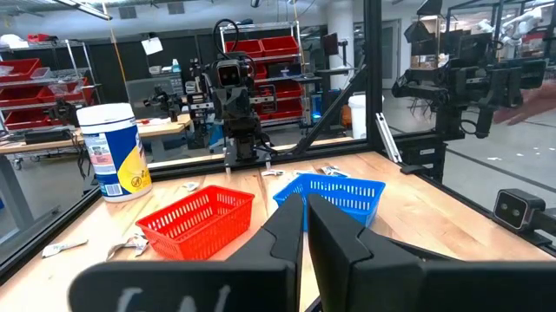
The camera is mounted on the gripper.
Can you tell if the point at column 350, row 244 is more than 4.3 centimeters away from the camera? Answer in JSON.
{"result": true}
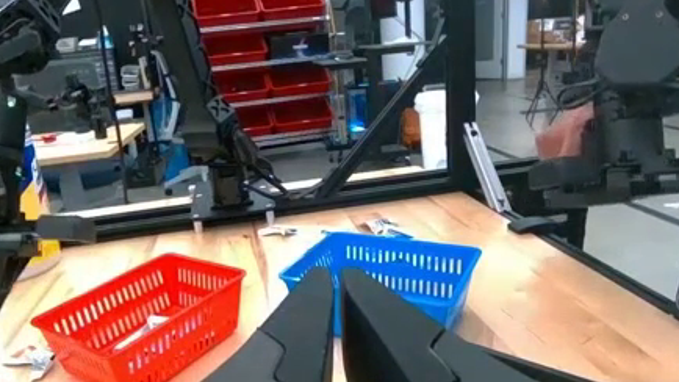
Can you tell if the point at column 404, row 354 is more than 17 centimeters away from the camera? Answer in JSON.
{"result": false}
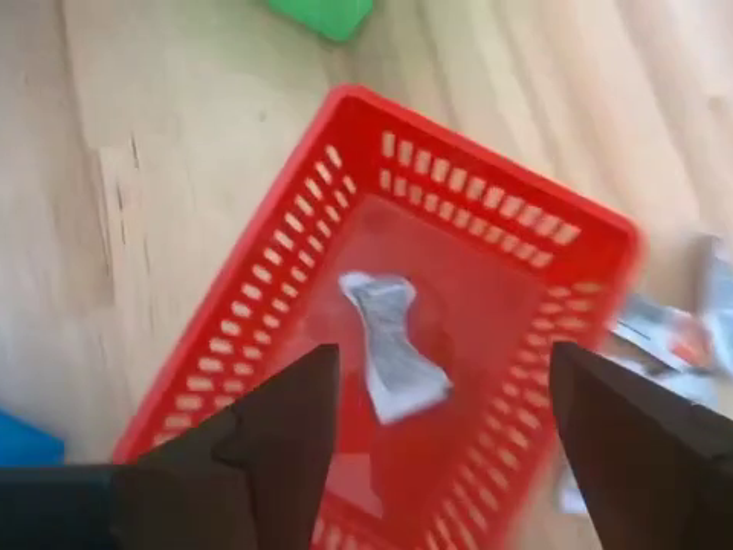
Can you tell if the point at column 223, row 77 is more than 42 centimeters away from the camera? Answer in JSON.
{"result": false}
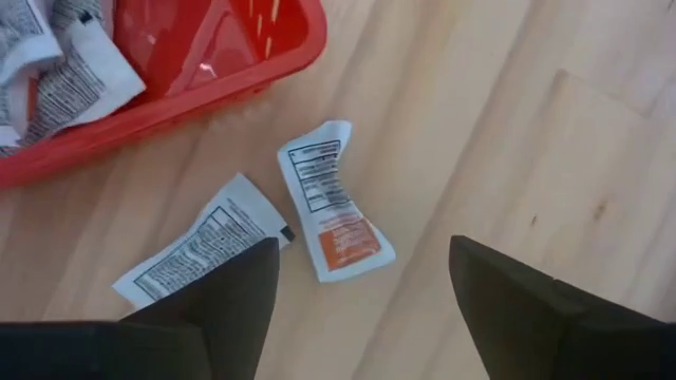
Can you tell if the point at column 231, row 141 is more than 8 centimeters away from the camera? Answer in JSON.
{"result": true}
